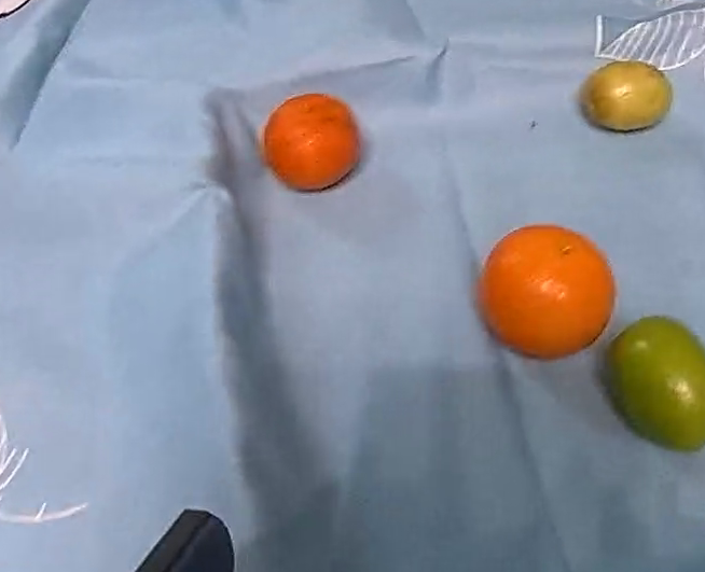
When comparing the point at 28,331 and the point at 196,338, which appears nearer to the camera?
the point at 196,338

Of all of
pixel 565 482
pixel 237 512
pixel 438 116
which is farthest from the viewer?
pixel 438 116

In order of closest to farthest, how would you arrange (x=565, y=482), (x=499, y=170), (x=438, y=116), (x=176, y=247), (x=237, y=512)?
(x=237, y=512) → (x=565, y=482) → (x=176, y=247) → (x=499, y=170) → (x=438, y=116)

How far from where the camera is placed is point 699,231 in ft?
0.839

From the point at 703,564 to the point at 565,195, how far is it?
0.551ft

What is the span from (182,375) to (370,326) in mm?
71

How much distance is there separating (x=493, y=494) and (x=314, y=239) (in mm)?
129

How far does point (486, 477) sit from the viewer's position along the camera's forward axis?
19.9 centimetres

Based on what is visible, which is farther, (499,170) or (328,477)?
(499,170)

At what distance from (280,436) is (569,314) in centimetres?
9.9

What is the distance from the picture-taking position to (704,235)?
0.831 feet

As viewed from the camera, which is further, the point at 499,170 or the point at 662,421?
the point at 499,170

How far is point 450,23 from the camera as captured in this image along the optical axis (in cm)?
34.0

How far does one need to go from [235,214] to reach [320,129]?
2.10 inches

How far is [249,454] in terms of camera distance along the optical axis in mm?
184

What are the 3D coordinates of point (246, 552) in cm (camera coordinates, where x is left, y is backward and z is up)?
(3.1, -16.7, -7.0)

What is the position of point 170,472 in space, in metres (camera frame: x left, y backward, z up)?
(0.061, -0.205, -0.059)

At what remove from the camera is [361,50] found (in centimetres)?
30.8

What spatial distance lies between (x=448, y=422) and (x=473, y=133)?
0.155m

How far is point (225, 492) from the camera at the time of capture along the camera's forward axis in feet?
0.591

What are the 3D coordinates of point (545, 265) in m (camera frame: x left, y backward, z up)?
(-0.061, -0.204, 0.007)

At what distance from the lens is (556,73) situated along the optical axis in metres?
0.314

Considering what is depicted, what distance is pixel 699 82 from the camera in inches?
12.15
